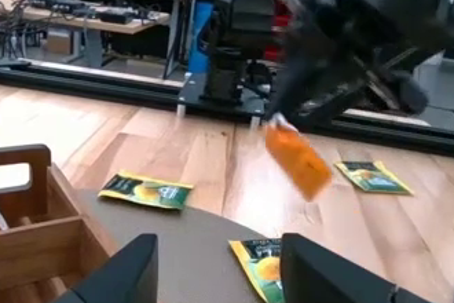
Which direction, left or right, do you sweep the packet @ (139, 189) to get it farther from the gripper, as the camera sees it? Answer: left
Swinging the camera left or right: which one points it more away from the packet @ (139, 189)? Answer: right
